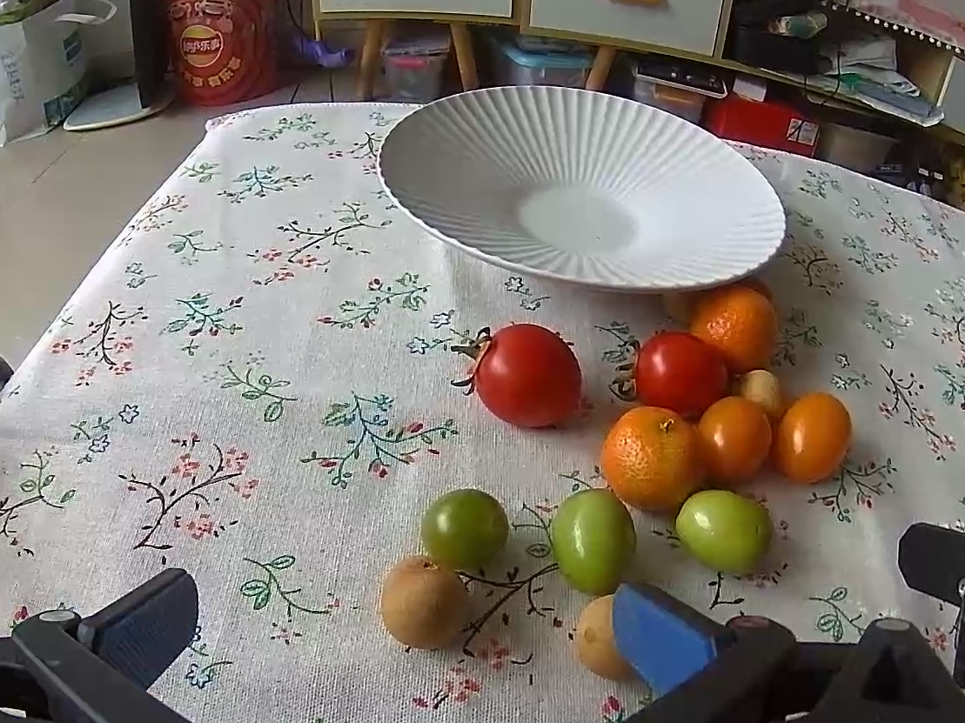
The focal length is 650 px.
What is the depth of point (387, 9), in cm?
100.8
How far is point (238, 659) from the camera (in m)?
0.186
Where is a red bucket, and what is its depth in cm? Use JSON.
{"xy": [218, 16], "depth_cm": 106.9}
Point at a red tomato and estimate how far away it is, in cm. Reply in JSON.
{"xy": [683, 374], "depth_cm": 22.5}
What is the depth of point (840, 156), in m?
1.063
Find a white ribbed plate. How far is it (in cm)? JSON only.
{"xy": [552, 182], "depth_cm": 34.3}
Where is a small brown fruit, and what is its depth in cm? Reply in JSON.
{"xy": [422, 598], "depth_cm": 17.9}
